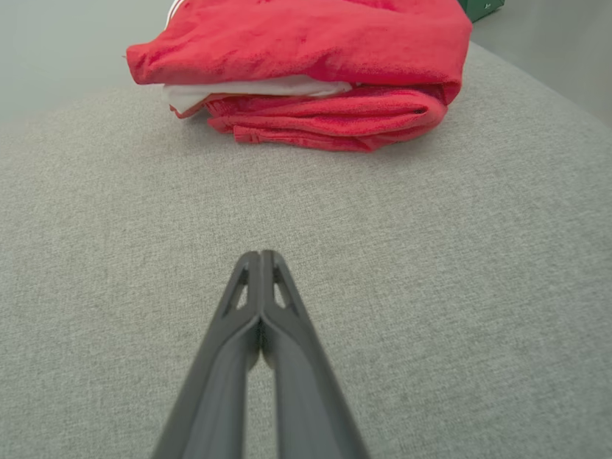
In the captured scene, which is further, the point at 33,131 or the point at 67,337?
the point at 33,131

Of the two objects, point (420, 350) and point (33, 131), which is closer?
point (420, 350)

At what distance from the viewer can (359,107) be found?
0.215 m

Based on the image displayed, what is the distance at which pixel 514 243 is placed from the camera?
0.184 metres

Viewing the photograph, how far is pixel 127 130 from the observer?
0.278m

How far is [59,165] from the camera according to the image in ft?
0.843

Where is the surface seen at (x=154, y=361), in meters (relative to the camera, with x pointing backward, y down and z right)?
(-0.163, 0.063, -0.071)

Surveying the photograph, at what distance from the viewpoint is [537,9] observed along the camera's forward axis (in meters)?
1.423

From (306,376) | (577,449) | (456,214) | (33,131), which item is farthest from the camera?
(33,131)

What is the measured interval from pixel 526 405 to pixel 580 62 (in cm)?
138.1

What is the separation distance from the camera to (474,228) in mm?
190

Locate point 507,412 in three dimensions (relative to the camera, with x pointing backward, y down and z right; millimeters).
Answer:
(-146, 69, 75)

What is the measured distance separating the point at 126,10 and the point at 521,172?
2.169 feet

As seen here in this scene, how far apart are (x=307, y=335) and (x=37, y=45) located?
78.6cm

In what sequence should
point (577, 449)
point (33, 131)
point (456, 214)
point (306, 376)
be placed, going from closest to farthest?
point (306, 376) < point (577, 449) < point (456, 214) < point (33, 131)

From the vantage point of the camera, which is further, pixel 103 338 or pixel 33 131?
pixel 33 131

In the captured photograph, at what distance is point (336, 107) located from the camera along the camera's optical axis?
220 millimetres

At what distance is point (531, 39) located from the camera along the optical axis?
4.274 ft

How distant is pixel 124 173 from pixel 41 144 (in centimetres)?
12.0

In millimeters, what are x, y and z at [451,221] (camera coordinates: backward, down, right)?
(-193, -4, 71)

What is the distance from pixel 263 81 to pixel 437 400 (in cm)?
18.9

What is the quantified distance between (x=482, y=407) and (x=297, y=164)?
155mm

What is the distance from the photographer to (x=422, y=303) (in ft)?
0.556
